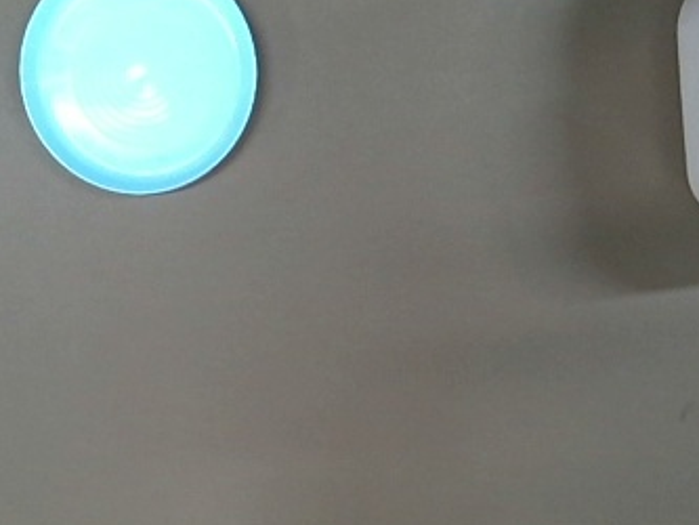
What's the camera depth reading for the spot at pixel (x=202, y=124)?
That's 64.3 cm.
distance from camera to the spot at pixel (x=368, y=49)?
65.1 cm.
Depth reading at the spot at pixel (x=613, y=385)?
Approximately 70.3 cm.
What's the camera depth reading for the spot at pixel (x=187, y=284)?
That's 66.3 cm.
Say the depth of the spot at pixel (x=26, y=91).
It's about 61.6 cm away.
does the camera sit more than 86 cm from the spot at pixel (x=36, y=131)
No
